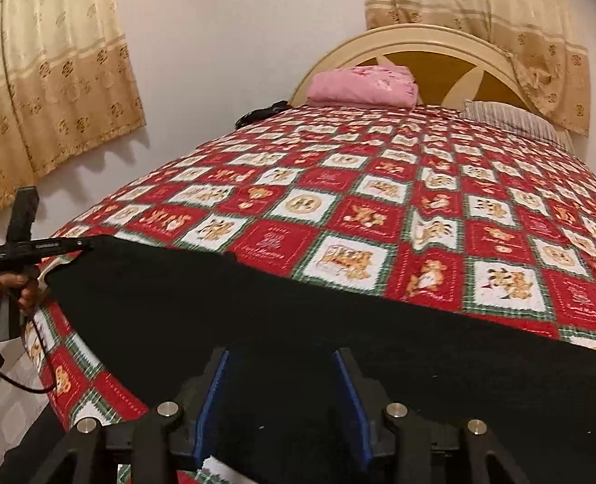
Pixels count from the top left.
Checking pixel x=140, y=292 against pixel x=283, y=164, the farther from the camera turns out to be pixel x=283, y=164.
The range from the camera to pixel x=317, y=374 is 169 mm.
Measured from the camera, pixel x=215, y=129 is 1967 mm away.
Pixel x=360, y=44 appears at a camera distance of 1444 mm.
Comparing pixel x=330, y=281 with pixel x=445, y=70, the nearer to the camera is pixel x=330, y=281.
